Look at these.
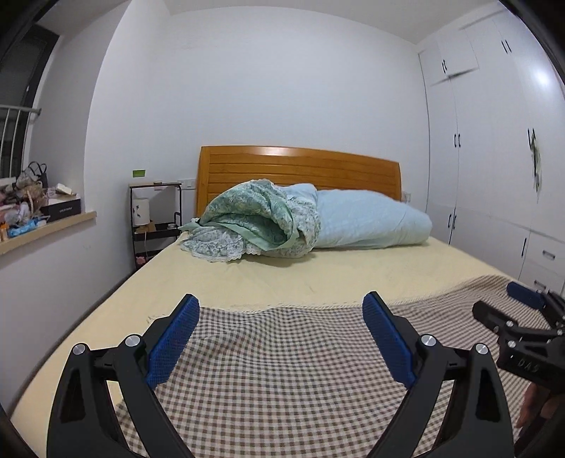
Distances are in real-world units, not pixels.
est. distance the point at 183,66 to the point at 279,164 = 1.25 meters.
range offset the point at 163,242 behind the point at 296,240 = 0.59 meters.
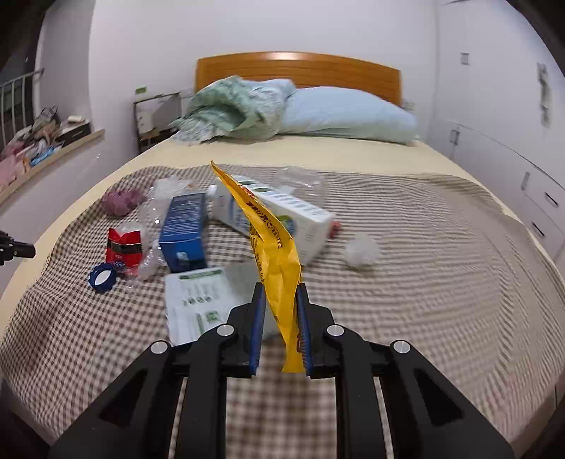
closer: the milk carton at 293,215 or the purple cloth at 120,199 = The milk carton.
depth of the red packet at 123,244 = 0.27 meters.
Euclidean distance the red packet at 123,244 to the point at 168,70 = 1.86 meters.
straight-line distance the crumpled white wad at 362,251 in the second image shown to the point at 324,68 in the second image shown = 1.68 meters.
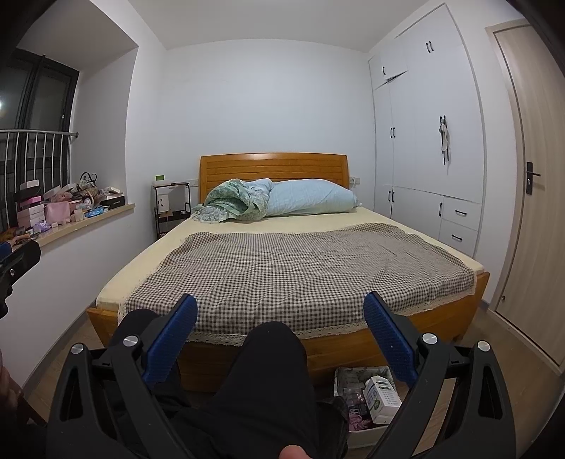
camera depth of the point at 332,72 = 2.16 meters.
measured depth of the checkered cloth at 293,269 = 0.80 meters.
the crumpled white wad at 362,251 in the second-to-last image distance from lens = 0.32 meters.
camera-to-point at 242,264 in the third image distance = 0.84 meters.
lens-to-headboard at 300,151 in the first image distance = 1.58 meters.
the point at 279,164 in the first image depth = 1.57 meters.
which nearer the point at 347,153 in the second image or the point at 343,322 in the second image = The point at 343,322 in the second image.
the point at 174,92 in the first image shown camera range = 1.34 meters.
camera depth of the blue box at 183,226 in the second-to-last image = 0.28 meters.
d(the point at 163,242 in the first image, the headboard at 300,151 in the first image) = 1.23 meters.
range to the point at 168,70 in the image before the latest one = 1.26 meters.
